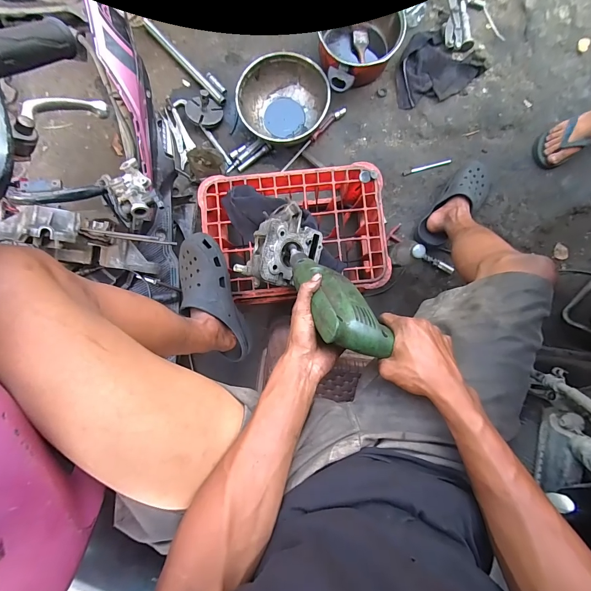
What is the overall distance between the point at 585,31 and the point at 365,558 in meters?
1.502

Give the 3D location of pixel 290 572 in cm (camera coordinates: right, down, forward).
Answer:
(-0.4, 20.5, 24.0)

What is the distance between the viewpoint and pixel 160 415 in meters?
0.308

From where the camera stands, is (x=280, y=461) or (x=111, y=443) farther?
(x=280, y=461)

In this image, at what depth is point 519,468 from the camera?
1.004ft

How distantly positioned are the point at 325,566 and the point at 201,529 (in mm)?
112

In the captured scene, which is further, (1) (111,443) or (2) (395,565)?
(1) (111,443)

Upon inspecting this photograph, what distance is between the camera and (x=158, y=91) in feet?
3.216

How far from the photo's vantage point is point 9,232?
630 millimetres

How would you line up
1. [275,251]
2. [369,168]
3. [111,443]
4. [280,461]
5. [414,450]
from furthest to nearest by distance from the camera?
1. [369,168]
2. [275,251]
3. [414,450]
4. [280,461]
5. [111,443]

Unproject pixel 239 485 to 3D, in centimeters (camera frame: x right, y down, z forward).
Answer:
(-5.3, 18.2, 31.1)

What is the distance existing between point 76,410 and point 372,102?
1.079 meters

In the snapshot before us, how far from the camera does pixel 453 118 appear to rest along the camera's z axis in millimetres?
965

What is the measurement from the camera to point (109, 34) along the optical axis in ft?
1.987

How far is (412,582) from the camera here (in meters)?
0.228

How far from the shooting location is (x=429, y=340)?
38.1 centimetres

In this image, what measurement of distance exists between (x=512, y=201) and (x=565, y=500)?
0.865 meters

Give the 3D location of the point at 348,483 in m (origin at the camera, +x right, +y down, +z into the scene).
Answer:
(0.054, 0.192, 0.331)

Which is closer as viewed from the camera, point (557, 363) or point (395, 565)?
point (395, 565)

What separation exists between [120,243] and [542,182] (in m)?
1.159

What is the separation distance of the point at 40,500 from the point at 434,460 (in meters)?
0.383

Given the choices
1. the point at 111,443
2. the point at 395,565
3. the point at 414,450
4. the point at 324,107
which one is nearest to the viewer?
the point at 395,565

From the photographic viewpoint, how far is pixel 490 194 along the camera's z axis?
0.957 m
